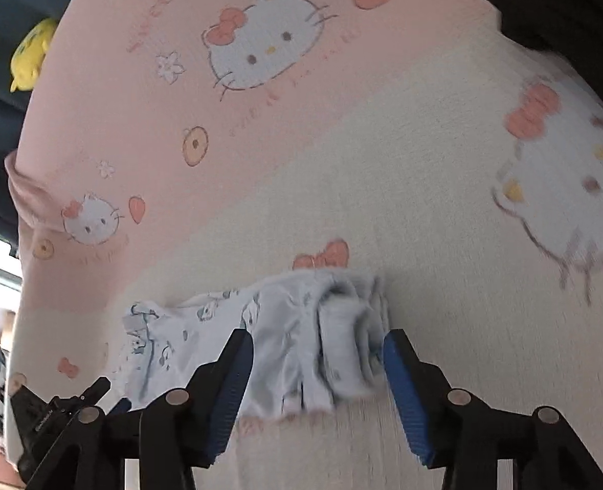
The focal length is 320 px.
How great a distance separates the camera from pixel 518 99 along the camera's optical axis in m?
0.154

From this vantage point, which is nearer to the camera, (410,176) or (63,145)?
(410,176)

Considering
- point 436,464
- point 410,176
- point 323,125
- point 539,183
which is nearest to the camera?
point 436,464

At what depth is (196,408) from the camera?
0.074 m

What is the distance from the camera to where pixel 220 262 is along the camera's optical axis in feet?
1.079

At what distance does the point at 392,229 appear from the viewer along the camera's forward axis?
19.8 cm

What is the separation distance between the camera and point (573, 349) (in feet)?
0.318

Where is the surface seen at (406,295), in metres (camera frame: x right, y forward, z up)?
(0.061, 0.174, -0.030)

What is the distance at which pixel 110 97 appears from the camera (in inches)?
18.46

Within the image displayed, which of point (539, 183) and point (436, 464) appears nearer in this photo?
point (436, 464)

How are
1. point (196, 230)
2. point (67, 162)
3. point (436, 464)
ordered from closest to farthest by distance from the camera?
point (436, 464) → point (196, 230) → point (67, 162)

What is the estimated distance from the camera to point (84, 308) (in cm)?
63.5

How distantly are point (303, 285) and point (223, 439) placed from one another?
0.115m

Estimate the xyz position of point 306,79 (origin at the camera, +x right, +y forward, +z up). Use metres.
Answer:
(0.004, 0.331, 0.195)

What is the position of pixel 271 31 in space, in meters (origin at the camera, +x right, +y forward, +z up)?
(-0.049, 0.381, 0.313)

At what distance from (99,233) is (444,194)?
0.774 metres

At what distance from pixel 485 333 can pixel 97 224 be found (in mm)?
795

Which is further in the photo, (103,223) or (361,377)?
(103,223)

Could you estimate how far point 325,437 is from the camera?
0.171 m

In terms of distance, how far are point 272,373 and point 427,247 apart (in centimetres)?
12.2

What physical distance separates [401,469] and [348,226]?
6.55 inches

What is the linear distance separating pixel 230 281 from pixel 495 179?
0.816ft

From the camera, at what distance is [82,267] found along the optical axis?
66.3 centimetres
